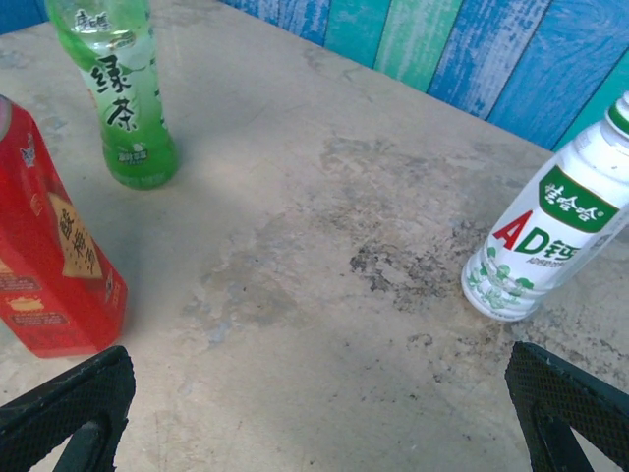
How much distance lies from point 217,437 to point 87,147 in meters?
0.330

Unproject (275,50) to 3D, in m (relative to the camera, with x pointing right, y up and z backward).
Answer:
(-0.060, 0.280, -0.587)

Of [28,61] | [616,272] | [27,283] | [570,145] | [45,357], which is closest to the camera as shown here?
[27,283]

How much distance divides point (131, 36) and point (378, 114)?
322mm

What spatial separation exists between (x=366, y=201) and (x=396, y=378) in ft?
0.605

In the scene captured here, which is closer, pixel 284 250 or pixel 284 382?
pixel 284 382

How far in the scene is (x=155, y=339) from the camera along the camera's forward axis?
291mm

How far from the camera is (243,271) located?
0.337 meters

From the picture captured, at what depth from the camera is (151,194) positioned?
14.99 inches

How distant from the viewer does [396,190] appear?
0.424 meters

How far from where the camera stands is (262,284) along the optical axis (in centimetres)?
33.2

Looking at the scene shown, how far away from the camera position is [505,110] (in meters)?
0.524

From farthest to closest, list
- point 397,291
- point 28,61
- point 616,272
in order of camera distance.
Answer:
1. point 28,61
2. point 616,272
3. point 397,291

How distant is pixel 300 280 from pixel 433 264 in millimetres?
130

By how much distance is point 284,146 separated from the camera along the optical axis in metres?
0.449

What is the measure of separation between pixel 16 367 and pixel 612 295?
508 mm

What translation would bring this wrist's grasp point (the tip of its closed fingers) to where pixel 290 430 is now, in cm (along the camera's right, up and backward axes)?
(-1.8, -10.2, -16.7)

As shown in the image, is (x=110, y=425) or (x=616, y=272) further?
(x=616, y=272)

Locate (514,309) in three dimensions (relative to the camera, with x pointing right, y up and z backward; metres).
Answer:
(0.162, -0.061, -0.310)

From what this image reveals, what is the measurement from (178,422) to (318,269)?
0.162m

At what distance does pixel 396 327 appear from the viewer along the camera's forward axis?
0.321 m

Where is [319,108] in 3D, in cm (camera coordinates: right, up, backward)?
(0.7, 16.4, -50.4)

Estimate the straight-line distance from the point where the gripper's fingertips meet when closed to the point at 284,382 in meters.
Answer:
0.204

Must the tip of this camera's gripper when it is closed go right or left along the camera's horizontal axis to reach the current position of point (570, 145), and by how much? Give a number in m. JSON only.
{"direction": "right", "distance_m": 0.157}

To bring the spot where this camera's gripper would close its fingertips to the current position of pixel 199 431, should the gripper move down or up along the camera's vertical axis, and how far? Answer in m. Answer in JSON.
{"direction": "down", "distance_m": 0.099}

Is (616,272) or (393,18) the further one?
(393,18)

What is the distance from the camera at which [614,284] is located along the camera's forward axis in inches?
14.77
